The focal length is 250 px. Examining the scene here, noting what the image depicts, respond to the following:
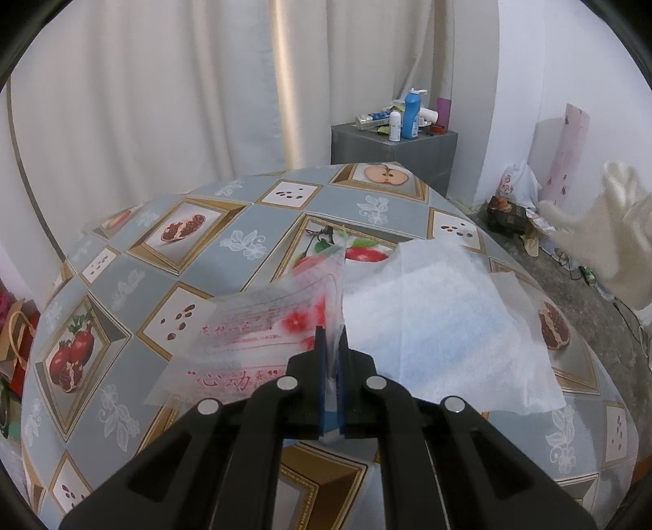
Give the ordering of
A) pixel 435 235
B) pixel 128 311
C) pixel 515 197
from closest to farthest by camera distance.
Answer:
pixel 128 311
pixel 435 235
pixel 515 197

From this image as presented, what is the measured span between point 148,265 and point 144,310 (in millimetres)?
68

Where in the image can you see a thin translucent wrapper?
(261, 330)

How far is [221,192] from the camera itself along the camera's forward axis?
33.1 cm

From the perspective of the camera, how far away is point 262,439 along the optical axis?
53 millimetres

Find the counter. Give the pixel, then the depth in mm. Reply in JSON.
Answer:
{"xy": [122, 285], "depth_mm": 209}

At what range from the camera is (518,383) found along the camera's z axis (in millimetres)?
112

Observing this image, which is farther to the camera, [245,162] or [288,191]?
[245,162]

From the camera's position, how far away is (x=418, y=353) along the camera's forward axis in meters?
0.133

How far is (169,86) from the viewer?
52.6cm

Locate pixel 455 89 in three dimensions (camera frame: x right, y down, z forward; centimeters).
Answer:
(65.1, -92.8, 87.8)

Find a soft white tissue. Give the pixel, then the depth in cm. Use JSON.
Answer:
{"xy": [440, 326], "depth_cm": 14.3}

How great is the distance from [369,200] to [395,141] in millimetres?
592

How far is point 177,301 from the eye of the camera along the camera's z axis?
0.635 feet

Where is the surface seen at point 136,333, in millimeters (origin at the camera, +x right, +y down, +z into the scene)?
(-165, 51, 169)

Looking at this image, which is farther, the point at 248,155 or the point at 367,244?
the point at 248,155

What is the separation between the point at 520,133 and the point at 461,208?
0.609 metres

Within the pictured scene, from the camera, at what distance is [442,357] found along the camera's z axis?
13.1cm

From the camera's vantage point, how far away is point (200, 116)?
67.3 centimetres

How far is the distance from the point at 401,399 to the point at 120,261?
1.096 feet
